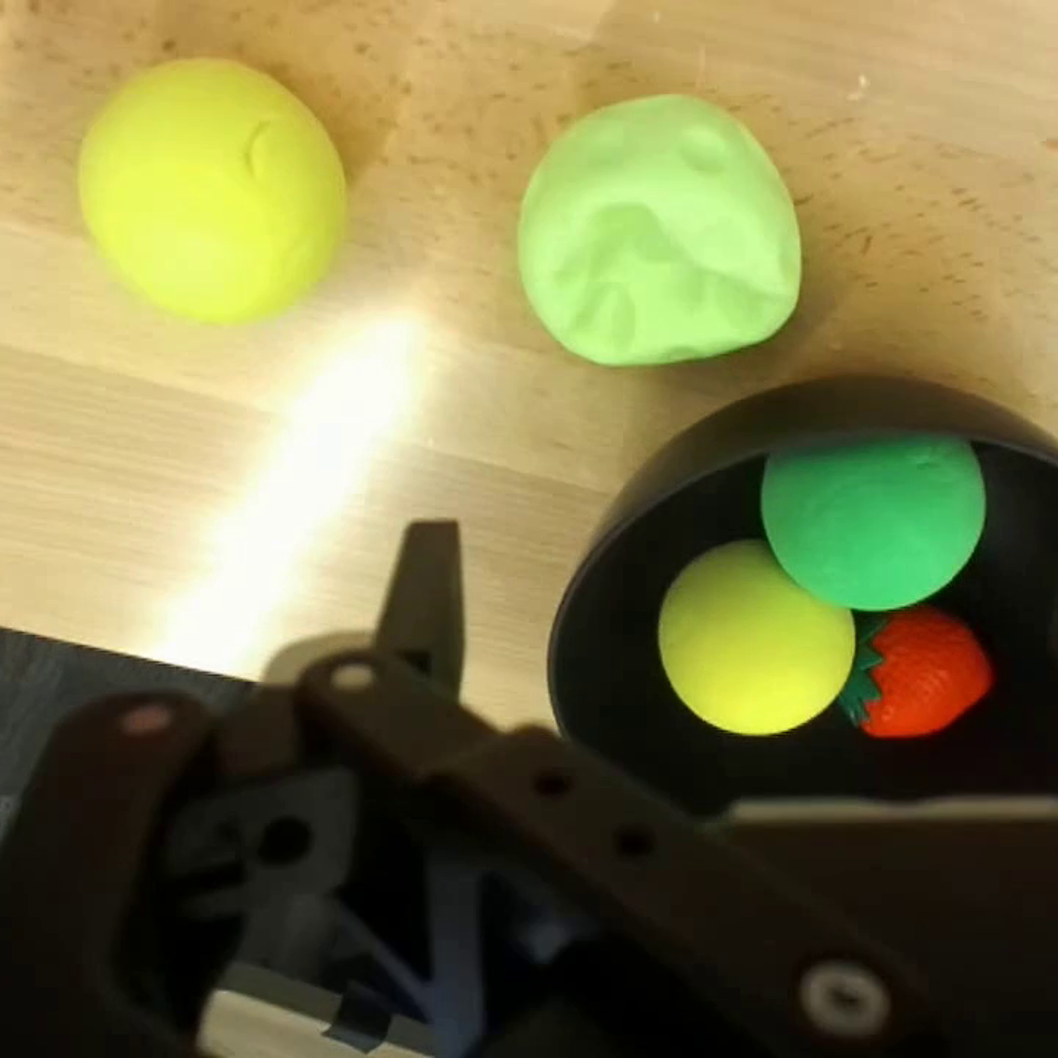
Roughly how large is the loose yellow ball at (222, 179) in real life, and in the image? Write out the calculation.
Actual span ≈ 5.8 cm
Edge pixels: (129, 287), (295, 96)
Span in pixels = √((295 − 129)² + (287 − 96)²) = 253 px
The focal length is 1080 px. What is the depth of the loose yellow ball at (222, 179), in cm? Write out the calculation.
Depth = focal length × actual span ÷ span in pixels = 1080 × 5.8 ÷ 253 = 24.8 cm
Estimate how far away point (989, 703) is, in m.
0.331
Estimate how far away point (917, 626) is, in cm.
32.6
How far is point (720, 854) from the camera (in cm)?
8.0
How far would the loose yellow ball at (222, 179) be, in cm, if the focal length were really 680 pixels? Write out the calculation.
Depth = focal length × actual span ÷ span in pixels = 680 × 5.8 ÷ 253 = 15.6 cm
